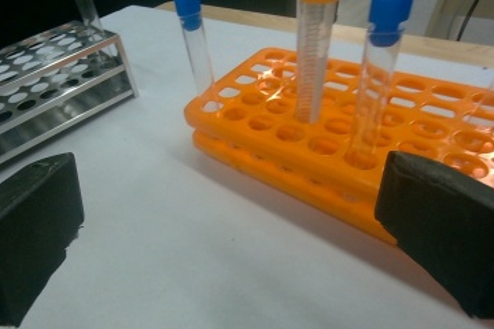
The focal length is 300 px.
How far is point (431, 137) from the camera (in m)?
0.176
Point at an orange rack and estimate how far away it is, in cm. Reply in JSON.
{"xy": [284, 151], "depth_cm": 18.4}
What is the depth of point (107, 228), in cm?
22.0
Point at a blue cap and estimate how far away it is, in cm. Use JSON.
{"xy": [383, 14], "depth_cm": 12.4}
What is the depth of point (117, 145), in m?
0.289
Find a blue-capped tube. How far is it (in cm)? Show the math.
Position in the image: (373, 91)
Edge pixels: (360, 79), (391, 85)
Span in the image = sqrt((391 - 360)^2 + (85 - 79)^2) = 32 px
Real span: about 1.4 cm
Depth = focal length * real span / span in the image = 300 * 1.4 / 32 = 13.1 cm
